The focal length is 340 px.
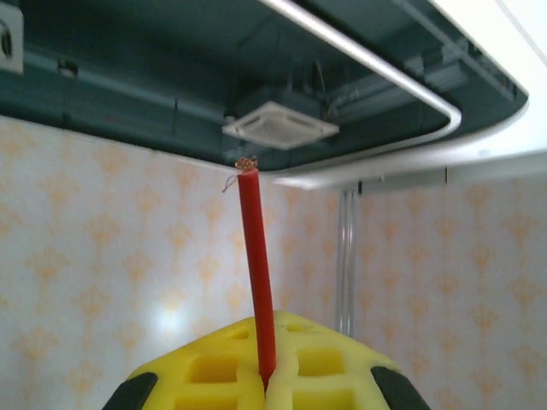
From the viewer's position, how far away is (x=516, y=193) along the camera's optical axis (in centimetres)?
64.5

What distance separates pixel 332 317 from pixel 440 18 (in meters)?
1.944

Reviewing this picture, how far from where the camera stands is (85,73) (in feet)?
9.370

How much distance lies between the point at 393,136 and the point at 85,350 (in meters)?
3.356

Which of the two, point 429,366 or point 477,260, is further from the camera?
point 429,366

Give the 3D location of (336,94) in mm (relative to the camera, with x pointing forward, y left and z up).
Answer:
(3304, -660, 1098)

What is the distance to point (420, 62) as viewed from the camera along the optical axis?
2590 millimetres

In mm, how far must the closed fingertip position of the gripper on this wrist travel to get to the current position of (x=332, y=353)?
26

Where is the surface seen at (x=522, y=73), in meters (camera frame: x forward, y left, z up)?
(2.126, -1.617, 0.848)

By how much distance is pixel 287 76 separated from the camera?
11.202ft

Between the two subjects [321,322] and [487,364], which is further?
[321,322]

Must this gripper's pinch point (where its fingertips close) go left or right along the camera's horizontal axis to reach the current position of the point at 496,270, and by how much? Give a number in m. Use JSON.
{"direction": "right", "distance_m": 0.451}

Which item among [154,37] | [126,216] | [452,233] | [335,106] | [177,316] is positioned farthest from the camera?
[335,106]

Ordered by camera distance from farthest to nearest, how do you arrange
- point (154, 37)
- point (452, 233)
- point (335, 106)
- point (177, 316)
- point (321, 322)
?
point (335, 106), point (154, 37), point (321, 322), point (452, 233), point (177, 316)

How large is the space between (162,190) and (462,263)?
0.642 m

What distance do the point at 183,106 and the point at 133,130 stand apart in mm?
551

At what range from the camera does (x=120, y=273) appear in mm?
597

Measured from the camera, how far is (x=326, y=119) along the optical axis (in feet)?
11.601

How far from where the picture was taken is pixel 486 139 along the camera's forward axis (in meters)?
3.078

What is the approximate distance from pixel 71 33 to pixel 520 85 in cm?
342.5

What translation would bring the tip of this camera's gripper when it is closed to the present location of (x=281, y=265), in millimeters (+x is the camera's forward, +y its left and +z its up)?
(728, -29, -110)

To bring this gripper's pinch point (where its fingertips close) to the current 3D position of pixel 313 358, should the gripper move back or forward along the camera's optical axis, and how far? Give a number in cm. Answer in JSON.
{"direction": "back", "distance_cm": 2.2}

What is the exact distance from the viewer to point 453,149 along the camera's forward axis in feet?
10.788

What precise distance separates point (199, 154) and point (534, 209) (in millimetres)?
3435

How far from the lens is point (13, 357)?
498 millimetres

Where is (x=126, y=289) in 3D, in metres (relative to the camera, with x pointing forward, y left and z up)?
(0.602, 0.256, -0.150)
